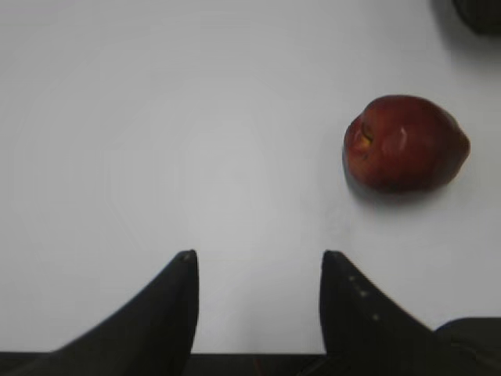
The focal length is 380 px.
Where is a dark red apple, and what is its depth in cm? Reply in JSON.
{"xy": [405, 143], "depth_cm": 25.7}
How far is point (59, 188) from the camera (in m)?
0.32
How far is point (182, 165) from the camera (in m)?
0.32
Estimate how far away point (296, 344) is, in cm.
27.2
